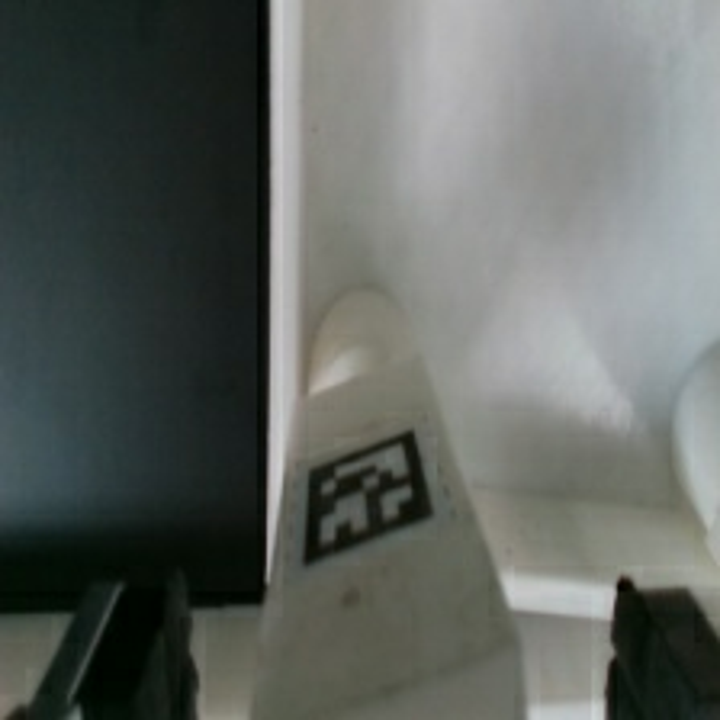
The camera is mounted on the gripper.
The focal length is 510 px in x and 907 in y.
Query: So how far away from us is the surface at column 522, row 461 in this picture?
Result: Roughly 0.17 metres.
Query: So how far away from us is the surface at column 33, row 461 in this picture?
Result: Roughly 0.16 metres.
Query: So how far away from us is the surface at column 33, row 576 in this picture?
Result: Roughly 0.17 metres.
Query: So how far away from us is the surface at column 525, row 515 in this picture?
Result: Roughly 0.16 metres.
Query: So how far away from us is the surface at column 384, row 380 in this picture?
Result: Roughly 0.12 metres.
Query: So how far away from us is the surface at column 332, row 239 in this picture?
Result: Roughly 0.15 metres.
